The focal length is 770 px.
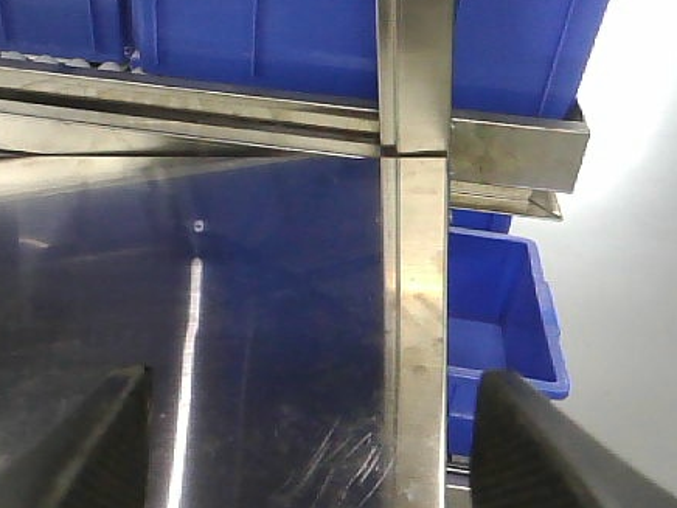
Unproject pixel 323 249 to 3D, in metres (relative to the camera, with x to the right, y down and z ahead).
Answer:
(-0.011, -0.004, 0.590)

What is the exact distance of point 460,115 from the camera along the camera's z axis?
746mm

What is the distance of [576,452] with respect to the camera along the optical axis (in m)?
0.09

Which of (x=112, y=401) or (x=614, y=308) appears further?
(x=614, y=308)

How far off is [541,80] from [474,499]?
687mm

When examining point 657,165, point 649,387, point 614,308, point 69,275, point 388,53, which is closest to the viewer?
point 69,275

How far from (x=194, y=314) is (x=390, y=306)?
13.5 centimetres

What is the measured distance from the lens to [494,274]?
53.16 inches

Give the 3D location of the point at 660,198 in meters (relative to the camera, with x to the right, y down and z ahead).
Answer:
(0.839, -0.147, 2.055)

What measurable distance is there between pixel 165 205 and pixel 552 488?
0.59 m

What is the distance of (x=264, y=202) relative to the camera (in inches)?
25.70

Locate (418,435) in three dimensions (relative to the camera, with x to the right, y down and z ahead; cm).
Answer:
(4.4, 10.1, 43.2)

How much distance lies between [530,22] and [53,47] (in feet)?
1.63

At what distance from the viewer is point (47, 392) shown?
47.3 centimetres

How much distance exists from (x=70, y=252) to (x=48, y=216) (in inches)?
2.68

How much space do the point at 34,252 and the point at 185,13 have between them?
29.3 cm

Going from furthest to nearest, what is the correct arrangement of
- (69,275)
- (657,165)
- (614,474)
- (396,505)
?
(657,165)
(69,275)
(396,505)
(614,474)

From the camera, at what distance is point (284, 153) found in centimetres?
72.8

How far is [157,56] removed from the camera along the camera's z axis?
77.9 centimetres

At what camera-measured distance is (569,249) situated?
188.8 centimetres

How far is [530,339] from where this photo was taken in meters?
1.24

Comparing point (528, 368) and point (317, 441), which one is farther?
point (528, 368)
